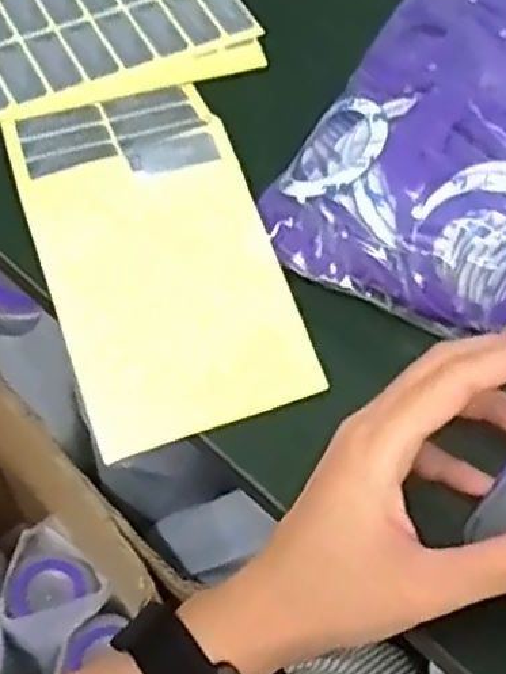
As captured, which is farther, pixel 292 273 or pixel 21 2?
pixel 21 2

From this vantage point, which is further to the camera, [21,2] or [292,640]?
[21,2]

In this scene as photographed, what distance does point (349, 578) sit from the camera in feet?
1.015

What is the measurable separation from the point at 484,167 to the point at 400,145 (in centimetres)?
4.0

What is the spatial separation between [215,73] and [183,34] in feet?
0.111

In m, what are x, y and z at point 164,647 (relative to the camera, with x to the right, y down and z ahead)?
(-0.031, 0.109, 0.310)

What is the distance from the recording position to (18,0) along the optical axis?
0.535 meters

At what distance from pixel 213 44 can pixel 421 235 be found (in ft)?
0.626

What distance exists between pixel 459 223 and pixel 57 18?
0.885 ft

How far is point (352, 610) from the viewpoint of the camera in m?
0.309

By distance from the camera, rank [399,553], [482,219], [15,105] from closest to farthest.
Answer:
[399,553], [482,219], [15,105]

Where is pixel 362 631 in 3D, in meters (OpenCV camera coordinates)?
(0.038, 0.103, 0.309)

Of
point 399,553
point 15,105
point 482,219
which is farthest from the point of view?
point 15,105

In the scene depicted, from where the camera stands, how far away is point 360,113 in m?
0.447

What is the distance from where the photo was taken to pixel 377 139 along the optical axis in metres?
0.434

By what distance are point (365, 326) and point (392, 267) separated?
31 millimetres

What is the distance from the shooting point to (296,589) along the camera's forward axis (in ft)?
1.018

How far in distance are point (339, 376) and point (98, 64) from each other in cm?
23.0

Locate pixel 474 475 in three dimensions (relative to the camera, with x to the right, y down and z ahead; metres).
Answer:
(0.089, 0.056, 0.364)

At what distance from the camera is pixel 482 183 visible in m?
0.409

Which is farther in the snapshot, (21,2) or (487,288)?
(21,2)

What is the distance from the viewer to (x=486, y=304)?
0.406 m

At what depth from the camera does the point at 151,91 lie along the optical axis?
0.503 metres
